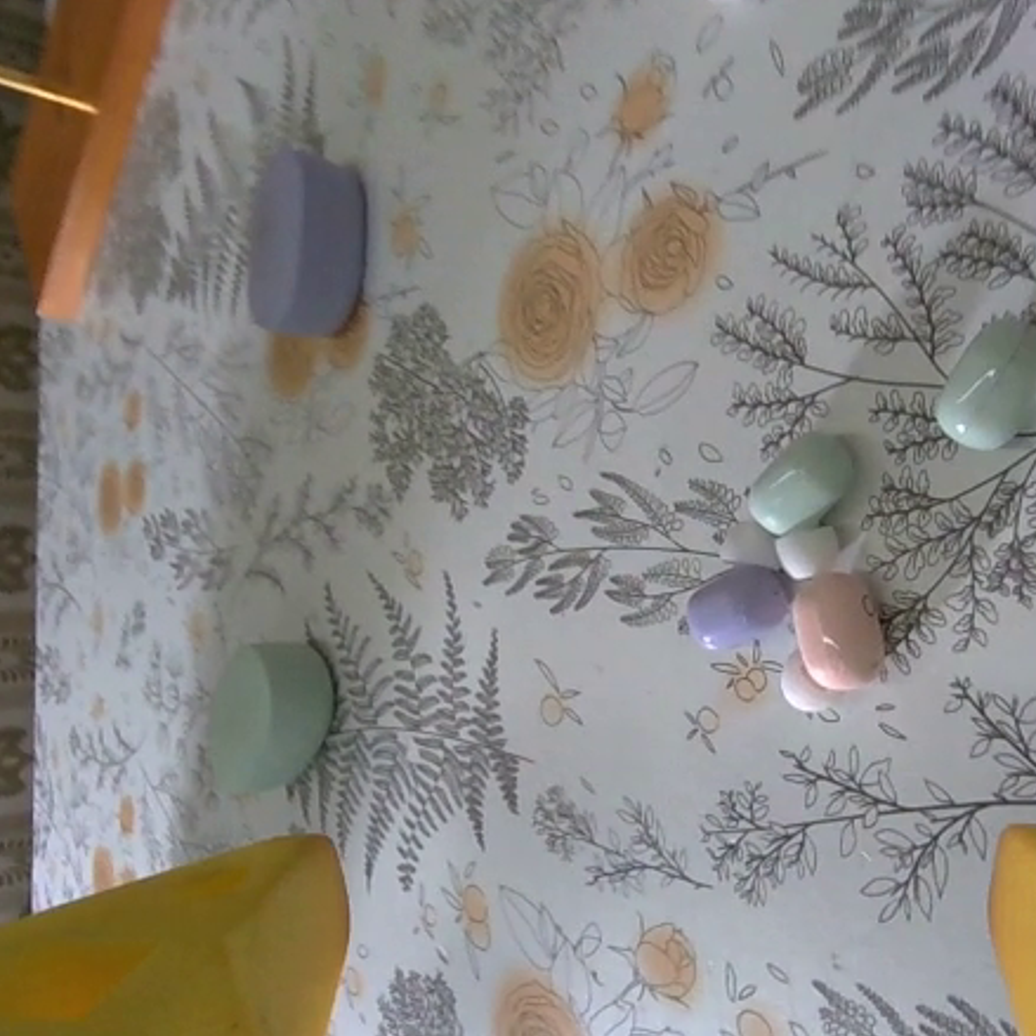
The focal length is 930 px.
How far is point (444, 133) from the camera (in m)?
0.274
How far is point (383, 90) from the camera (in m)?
0.299
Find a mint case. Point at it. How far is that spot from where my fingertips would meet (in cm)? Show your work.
Where the fingertips would meet: at (669, 876), depth: about 9.3 cm
Mint case: at (274, 716), depth: about 29.4 cm
Forward = object depth - fingertip depth = 29.4 - 9.3 = 20.1 cm
Right of the fingertips: about -12.4 cm
Down from the fingertips: about 2.6 cm
Distance = sqrt(forward^2 + right^2 + down^2) = sqrt(20.1^2 + (-12.4)^2 + 2.6^2) = 23.8 cm
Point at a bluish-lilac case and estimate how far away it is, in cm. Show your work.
Location: (305, 239)
Edges: (303, 337), (313, 153)
Apparent size = sqrt((313 - 303)^2 + (337 - 153)^2) = 184 px
Physical size: about 5.8 cm
Distance = focal length * physical size / apparent size = 930 * 5.8 / 184 = 29.3 cm
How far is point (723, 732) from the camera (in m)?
0.198
